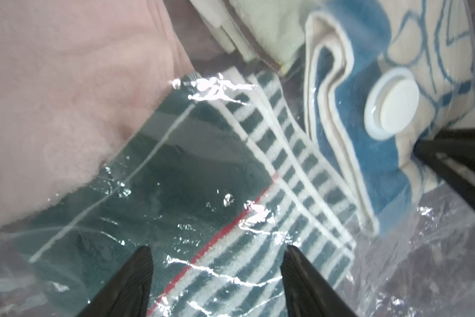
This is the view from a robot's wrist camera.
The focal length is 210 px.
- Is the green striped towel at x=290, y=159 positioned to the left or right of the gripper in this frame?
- right
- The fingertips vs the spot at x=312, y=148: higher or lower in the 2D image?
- lower
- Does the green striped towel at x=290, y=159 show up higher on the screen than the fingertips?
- yes
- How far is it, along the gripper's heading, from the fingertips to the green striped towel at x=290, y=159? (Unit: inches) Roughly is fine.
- 3 in
